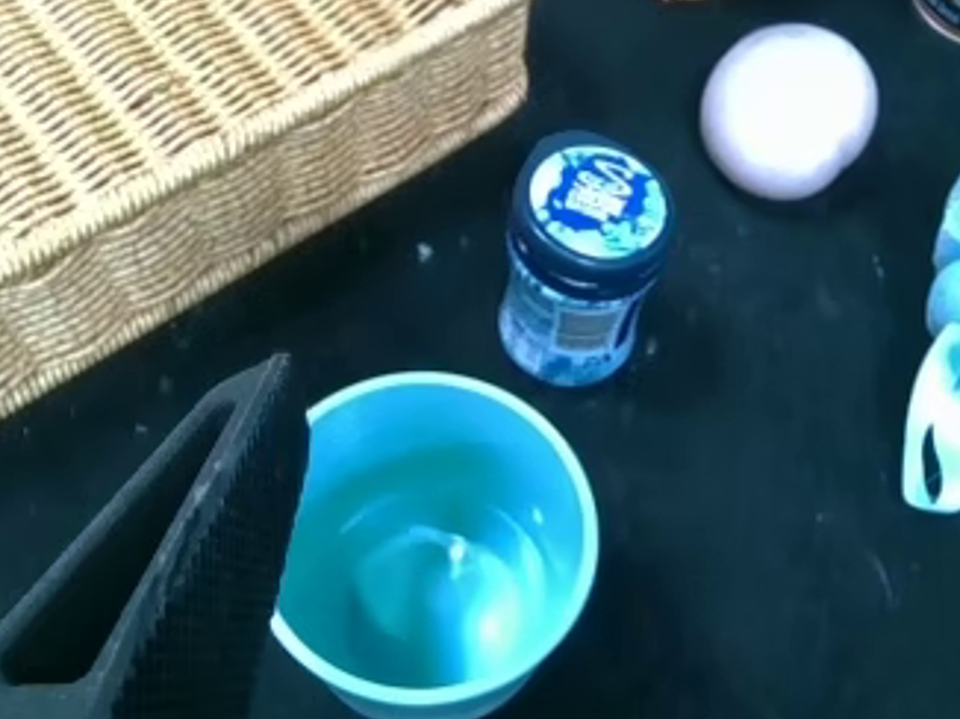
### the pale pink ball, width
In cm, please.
6.8 centimetres

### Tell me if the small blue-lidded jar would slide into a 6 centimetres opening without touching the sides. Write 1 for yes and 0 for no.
1

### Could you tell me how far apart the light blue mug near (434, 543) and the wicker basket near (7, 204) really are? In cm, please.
19.6 centimetres

